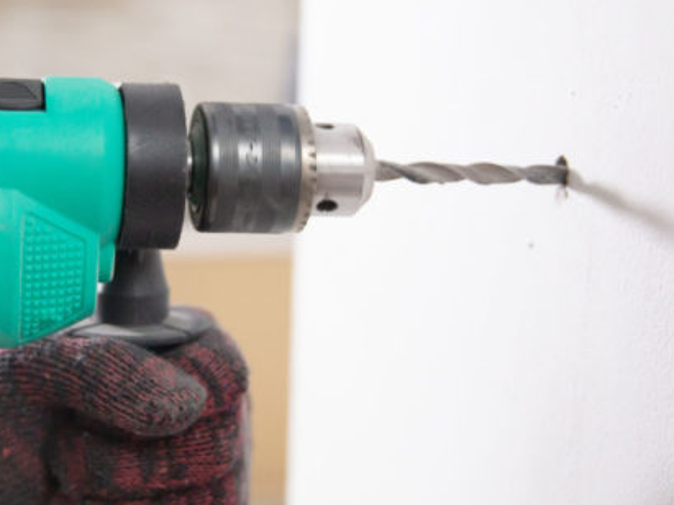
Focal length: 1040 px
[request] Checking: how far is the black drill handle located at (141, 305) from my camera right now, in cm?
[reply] 39.7cm.
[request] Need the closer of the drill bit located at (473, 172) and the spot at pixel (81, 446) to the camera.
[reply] The drill bit located at (473, 172).
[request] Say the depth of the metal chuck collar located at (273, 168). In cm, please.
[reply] 34.5cm.
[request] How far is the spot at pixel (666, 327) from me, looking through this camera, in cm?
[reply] 29.2cm.
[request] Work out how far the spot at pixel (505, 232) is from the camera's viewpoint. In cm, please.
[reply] 36.2cm.
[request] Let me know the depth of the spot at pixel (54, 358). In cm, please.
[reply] 39.0cm.
